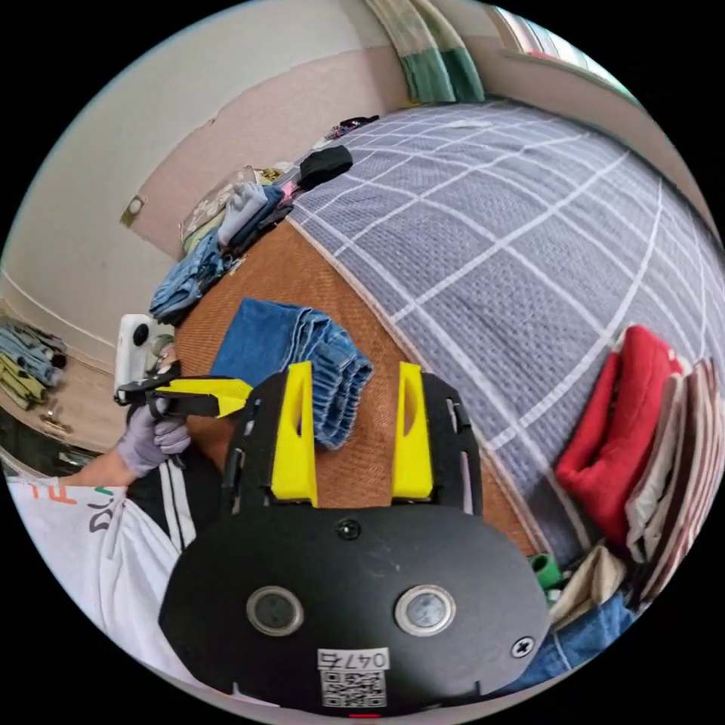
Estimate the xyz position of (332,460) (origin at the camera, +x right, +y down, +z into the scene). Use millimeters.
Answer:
(-50, 138, 295)

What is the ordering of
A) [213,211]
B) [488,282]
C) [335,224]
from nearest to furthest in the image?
[488,282] < [335,224] < [213,211]

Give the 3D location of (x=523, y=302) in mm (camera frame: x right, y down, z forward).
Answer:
(236, -97, 256)

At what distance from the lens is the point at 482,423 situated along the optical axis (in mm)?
239

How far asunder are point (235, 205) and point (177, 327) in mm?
600

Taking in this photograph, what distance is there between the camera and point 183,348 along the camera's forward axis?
634mm

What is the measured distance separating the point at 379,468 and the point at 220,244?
34.66 inches

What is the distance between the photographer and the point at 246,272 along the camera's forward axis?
1.895ft

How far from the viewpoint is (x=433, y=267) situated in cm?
32.8

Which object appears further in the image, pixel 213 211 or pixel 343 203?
pixel 213 211

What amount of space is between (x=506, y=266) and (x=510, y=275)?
20 mm

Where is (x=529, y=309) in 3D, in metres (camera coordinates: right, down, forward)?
(0.240, -0.085, 0.250)

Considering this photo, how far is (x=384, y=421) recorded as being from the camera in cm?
28.6

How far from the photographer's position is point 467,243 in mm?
317

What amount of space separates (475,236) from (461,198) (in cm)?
13.6

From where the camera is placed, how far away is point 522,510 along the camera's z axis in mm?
182

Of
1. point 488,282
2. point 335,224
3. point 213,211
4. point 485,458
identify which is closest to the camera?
point 485,458

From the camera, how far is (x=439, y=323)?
300 millimetres

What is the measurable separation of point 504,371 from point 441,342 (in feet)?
0.322

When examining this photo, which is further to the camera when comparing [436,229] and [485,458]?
[436,229]

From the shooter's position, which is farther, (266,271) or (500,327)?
(266,271)

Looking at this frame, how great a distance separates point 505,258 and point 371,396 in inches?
12.59

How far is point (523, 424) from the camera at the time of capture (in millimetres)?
216
